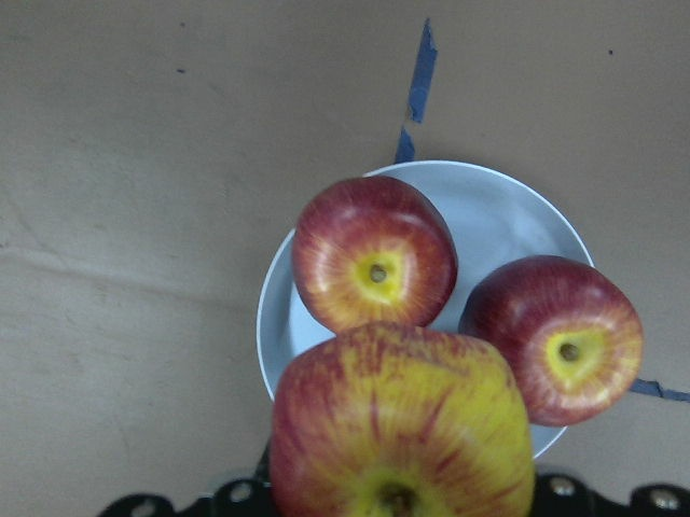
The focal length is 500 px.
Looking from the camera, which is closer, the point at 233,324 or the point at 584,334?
the point at 584,334

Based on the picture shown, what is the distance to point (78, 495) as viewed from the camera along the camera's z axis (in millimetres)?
303

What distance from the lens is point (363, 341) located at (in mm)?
125

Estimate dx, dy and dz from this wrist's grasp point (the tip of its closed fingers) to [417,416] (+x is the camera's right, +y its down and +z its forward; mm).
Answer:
(3, -24, -51)

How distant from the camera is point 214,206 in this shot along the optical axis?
0.28m

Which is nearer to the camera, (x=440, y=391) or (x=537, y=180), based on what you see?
(x=440, y=391)

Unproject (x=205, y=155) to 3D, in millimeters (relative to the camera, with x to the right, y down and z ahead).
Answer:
(-76, -57, 271)

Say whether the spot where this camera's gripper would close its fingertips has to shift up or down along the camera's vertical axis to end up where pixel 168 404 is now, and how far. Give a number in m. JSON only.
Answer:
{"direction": "down", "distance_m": 0.027}

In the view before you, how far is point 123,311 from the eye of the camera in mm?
285

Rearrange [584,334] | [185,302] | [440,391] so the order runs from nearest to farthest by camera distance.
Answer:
[440,391] → [584,334] → [185,302]

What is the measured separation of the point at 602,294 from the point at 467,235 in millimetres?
77

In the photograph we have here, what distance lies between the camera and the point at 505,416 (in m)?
0.11

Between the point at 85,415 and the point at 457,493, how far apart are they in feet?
0.86

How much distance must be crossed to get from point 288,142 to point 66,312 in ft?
0.53

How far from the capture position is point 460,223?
0.27m

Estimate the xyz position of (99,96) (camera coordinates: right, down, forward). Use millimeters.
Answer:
(-132, -88, 267)

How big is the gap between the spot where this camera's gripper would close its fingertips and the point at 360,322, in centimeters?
5.8

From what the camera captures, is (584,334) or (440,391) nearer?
(440,391)

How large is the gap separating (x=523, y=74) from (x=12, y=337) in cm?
32.1

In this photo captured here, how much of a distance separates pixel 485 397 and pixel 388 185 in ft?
0.40

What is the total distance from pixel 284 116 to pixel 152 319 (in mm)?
136

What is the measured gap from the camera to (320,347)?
130 mm

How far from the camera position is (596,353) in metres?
0.21

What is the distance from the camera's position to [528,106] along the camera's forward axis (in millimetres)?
263

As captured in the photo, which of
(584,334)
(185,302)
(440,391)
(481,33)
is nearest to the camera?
(440,391)

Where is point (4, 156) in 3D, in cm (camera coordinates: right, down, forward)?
(-18.8, -5.7, 27.4)

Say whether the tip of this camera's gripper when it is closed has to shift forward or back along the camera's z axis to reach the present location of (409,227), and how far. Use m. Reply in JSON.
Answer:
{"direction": "forward", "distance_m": 0.045}
